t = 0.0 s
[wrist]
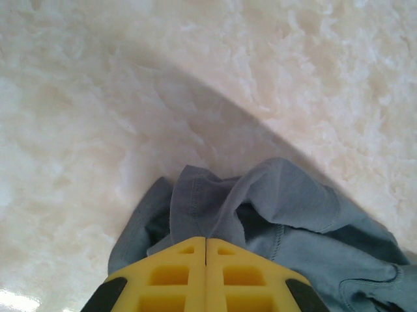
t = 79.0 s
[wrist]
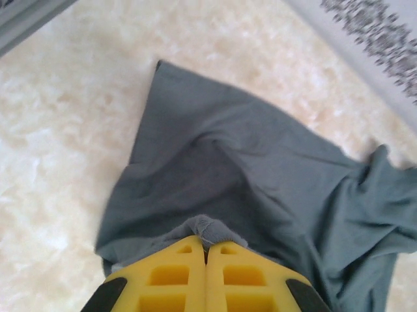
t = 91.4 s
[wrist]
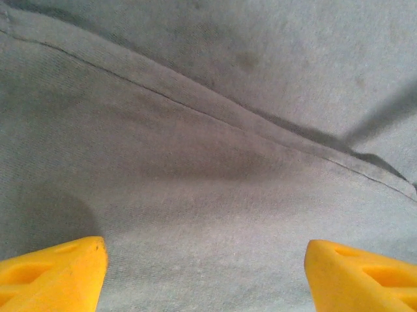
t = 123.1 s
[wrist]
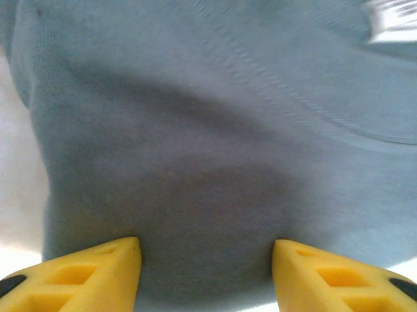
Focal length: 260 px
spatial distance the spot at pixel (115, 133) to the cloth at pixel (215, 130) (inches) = 1.5
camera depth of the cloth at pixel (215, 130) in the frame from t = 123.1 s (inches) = 3.8
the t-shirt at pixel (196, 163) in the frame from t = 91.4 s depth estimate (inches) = 4.8
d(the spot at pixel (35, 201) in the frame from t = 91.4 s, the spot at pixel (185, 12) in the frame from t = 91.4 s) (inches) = 3.9
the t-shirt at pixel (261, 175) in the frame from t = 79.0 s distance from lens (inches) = 14.0
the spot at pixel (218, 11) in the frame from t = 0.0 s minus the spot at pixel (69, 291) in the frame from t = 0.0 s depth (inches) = 2.6
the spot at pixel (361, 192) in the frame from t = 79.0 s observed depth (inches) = 16.4
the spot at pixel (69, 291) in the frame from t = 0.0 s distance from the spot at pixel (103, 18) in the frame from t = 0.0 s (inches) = 9.5
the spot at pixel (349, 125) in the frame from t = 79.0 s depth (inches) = 18.5
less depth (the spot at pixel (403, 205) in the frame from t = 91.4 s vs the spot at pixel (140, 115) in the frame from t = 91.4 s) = spot at pixel (140, 115) in the frame from t = 91.4 s
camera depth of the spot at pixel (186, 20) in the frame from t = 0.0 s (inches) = 10.3
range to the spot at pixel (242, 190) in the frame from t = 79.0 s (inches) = 13.3
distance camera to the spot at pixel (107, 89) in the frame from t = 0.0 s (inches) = 9.1
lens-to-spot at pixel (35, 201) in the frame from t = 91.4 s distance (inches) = 3.9
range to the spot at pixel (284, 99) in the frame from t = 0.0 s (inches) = 11.6
